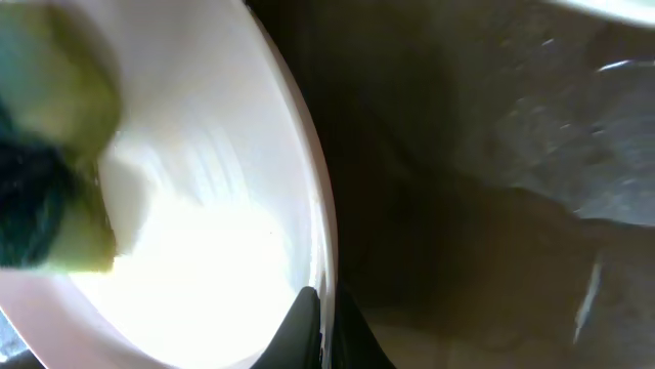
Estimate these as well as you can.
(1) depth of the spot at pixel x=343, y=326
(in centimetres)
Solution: Approx. 7.0 cm.
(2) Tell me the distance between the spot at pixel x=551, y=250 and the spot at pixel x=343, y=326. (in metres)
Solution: Approx. 0.051 m.
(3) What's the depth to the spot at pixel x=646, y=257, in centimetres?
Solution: Approx. 6.9 cm.
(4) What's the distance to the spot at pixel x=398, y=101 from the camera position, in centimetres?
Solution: Approx. 8.1 cm.
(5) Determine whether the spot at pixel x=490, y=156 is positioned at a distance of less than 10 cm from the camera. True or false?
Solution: True.
